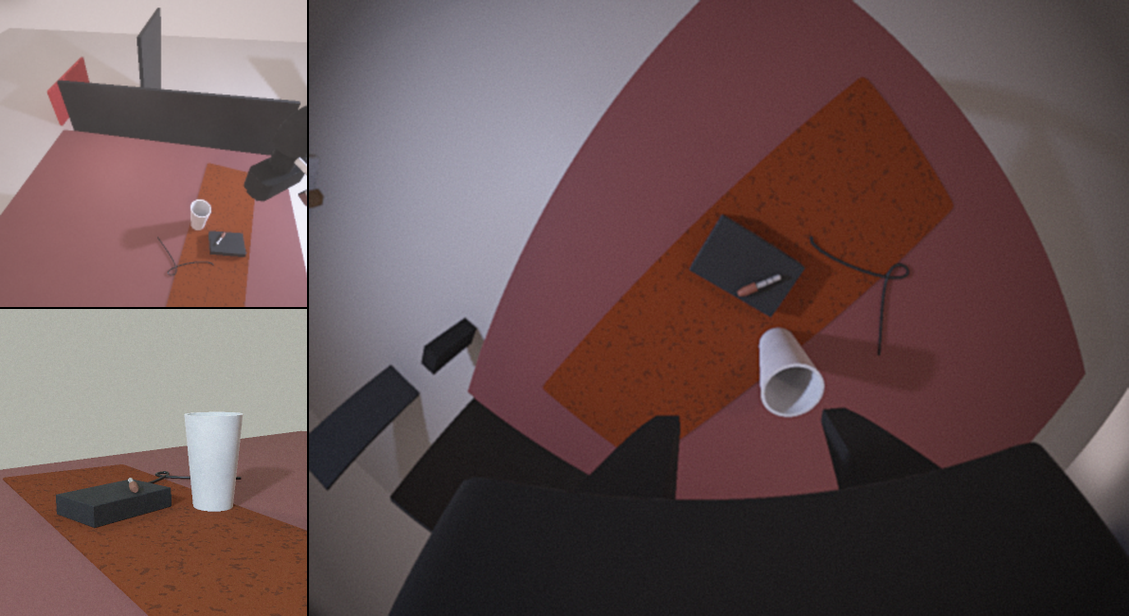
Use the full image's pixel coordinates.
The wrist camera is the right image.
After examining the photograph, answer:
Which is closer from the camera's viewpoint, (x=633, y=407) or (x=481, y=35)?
(x=633, y=407)

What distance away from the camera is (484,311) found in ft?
4.763

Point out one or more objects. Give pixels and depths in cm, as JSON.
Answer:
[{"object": "cup", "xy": [791, 381], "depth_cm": 40.9}, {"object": "plug", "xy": [756, 286], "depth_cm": 39.1}]

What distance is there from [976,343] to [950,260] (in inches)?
6.62

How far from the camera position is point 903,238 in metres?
0.400

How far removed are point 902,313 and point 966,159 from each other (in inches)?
9.51

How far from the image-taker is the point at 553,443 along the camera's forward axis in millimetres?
527

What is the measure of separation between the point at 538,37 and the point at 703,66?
1335 millimetres

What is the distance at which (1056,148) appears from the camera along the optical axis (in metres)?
1.111

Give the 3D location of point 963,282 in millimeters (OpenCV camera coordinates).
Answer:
(364, -37, 424)

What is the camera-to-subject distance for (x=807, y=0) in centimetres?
29.3

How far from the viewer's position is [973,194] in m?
0.376

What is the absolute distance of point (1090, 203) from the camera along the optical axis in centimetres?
120.0

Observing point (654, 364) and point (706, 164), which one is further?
point (654, 364)

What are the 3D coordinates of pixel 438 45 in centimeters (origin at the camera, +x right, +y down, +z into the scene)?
(-140.6, -131.0, 94.1)

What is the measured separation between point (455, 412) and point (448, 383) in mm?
236

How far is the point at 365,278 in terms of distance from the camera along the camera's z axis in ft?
4.486

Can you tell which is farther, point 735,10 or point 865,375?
point 865,375
